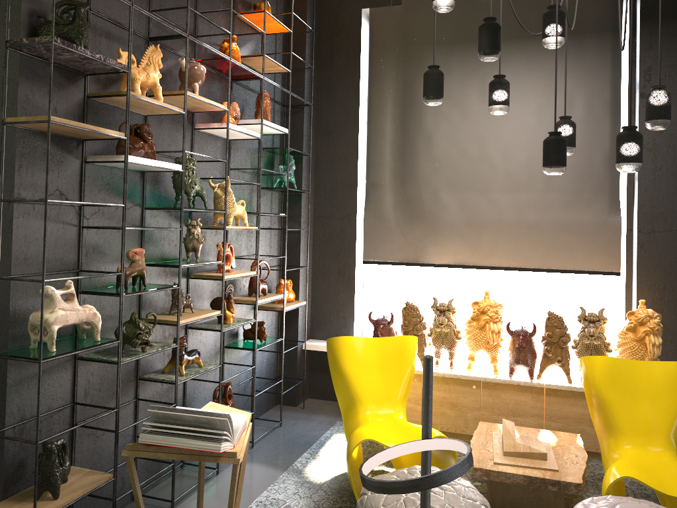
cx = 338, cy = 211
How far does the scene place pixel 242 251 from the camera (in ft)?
15.3

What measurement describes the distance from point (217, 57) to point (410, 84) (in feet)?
6.27

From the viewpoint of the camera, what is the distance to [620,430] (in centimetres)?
345

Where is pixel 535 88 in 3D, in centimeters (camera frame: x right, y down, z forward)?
(169, -105, 500)

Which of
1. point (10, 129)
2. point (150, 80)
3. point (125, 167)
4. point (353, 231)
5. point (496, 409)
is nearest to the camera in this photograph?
point (10, 129)

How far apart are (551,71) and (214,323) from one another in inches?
135

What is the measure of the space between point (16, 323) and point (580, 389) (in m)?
3.64

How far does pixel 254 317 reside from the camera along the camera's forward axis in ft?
16.0

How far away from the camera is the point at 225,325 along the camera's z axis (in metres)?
4.01

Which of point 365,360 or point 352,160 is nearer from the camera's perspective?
point 365,360

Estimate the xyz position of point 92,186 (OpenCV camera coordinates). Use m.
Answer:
(-1.30, -0.13, 3.08)

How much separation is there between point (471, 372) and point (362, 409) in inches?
43.3

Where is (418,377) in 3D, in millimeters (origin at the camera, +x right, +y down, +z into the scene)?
(636, 1311, 4628)

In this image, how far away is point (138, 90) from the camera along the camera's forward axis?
3.11m

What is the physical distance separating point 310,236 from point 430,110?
63.4 inches

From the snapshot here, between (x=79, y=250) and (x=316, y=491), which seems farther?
(x=316, y=491)

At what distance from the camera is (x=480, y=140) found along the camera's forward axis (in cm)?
513

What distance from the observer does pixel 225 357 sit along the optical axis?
443 centimetres

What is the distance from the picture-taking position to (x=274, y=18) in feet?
14.8

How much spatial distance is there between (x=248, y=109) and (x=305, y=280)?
5.56 ft

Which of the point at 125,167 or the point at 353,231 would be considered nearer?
the point at 125,167

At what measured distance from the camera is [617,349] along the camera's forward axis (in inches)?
164

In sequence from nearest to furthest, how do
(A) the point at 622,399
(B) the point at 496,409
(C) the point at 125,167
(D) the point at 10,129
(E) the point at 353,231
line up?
(D) the point at 10,129 < (C) the point at 125,167 < (A) the point at 622,399 < (B) the point at 496,409 < (E) the point at 353,231
